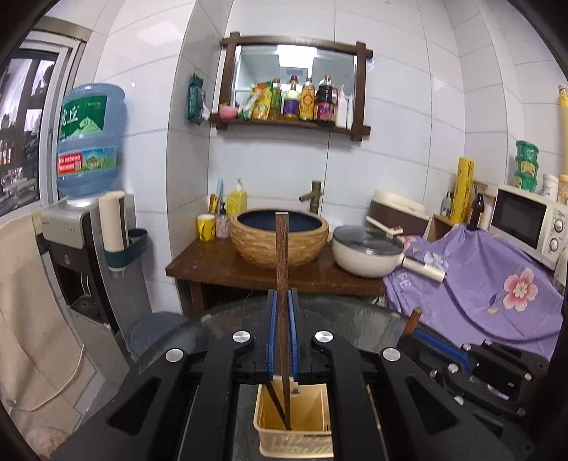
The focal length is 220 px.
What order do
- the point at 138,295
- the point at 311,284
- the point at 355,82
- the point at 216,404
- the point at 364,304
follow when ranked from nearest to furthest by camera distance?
1. the point at 216,404
2. the point at 364,304
3. the point at 311,284
4. the point at 138,295
5. the point at 355,82

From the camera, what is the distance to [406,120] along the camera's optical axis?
90.1cm

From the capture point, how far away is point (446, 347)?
97 mm

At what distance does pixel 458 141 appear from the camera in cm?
90.4

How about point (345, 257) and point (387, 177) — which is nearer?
point (345, 257)

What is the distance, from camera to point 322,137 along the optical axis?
96.7 cm

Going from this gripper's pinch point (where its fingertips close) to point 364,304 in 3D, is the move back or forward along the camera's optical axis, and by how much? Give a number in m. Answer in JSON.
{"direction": "forward", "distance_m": 0.473}

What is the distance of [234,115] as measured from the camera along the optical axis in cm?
86.2

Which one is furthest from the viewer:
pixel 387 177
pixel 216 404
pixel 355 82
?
pixel 387 177

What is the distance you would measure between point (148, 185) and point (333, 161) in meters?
0.833

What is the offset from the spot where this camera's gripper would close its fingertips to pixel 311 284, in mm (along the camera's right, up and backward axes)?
(91, -115, -559)

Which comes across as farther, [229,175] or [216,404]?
[229,175]

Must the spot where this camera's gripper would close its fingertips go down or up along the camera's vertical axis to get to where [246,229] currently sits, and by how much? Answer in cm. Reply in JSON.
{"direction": "up", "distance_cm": 6.4}

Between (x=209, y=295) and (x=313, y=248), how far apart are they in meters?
0.443

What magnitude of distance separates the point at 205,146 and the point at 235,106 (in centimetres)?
25.4

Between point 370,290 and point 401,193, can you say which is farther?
point 401,193

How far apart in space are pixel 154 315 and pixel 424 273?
3.553 ft

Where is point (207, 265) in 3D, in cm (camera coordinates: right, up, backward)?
(-27.7, -9.9, -75.3)

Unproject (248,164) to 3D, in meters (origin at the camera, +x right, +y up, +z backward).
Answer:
(-0.172, 0.367, -1.022)

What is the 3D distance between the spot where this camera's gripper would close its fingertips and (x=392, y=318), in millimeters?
546

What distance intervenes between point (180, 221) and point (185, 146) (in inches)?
11.93

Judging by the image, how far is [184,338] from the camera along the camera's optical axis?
420 millimetres

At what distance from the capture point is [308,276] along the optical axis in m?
0.741

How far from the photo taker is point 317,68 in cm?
84.3

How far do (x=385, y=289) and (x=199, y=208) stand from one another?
2.877 ft

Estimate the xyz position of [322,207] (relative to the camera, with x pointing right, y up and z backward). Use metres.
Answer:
(0.199, 0.155, -1.086)

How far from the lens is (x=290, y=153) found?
1001 mm
